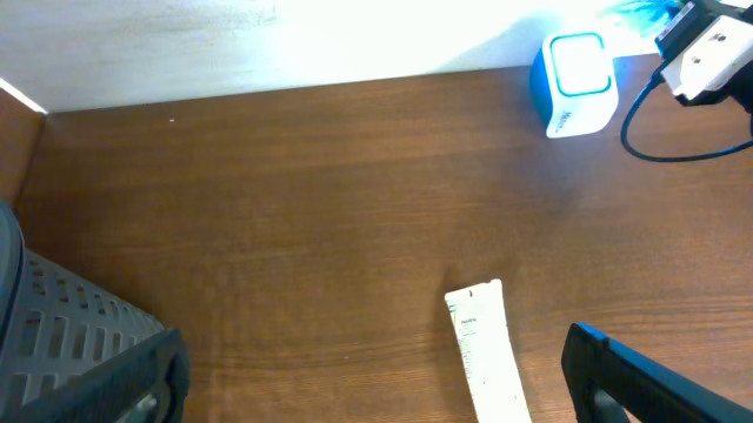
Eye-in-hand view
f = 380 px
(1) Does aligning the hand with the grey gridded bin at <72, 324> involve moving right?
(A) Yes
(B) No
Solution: B
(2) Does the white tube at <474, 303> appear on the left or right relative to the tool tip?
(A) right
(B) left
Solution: A
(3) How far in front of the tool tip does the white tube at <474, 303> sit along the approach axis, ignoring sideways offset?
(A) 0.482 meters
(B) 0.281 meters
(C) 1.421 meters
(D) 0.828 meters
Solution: B
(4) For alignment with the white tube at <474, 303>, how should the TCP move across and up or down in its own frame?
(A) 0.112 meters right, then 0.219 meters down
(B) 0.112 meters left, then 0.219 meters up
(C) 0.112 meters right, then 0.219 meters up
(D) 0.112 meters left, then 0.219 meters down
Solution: A
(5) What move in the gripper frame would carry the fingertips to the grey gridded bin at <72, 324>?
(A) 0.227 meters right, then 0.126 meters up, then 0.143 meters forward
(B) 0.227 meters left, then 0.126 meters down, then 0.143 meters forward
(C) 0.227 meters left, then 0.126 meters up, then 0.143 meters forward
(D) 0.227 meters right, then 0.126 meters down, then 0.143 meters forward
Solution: B
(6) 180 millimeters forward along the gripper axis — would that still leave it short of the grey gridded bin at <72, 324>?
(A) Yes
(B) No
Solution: B
